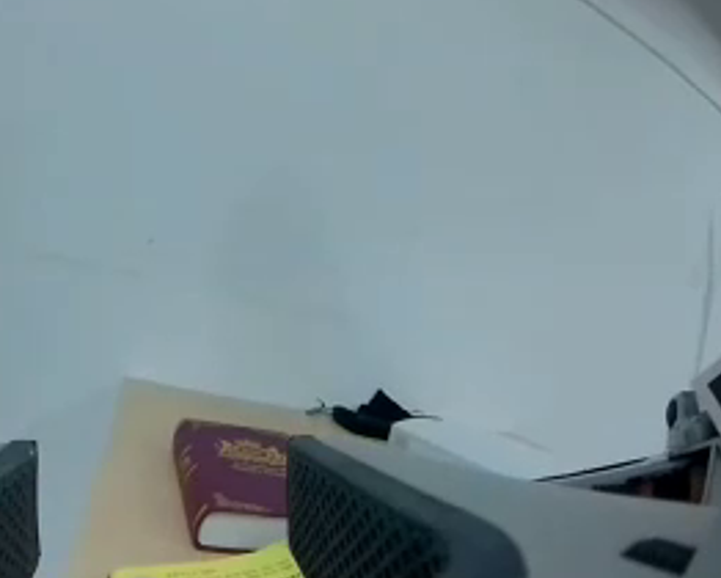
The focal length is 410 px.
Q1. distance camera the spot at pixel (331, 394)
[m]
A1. 0.942 m

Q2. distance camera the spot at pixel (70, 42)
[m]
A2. 0.626 m

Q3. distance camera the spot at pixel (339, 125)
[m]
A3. 0.913 m

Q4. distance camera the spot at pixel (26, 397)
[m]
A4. 0.640 m

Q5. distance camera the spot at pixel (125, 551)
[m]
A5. 0.279 m

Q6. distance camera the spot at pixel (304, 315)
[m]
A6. 0.898 m

